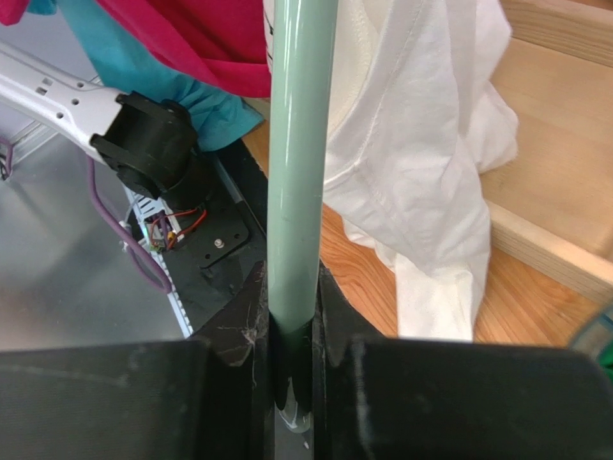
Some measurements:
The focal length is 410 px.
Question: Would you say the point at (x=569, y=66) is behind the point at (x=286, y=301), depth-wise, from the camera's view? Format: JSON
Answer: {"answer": true}

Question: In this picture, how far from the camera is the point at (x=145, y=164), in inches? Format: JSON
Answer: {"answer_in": 14.5}

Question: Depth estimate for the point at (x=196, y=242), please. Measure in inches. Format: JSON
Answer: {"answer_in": 18.6}

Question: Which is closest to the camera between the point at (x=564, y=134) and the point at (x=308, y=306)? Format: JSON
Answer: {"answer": "point at (x=308, y=306)"}

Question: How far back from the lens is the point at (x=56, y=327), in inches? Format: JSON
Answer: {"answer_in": 19.4}

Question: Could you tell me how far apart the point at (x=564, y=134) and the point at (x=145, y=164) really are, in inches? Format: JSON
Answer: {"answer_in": 15.8}

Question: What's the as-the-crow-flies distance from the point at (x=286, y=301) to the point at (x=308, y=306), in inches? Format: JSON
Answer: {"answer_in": 0.2}

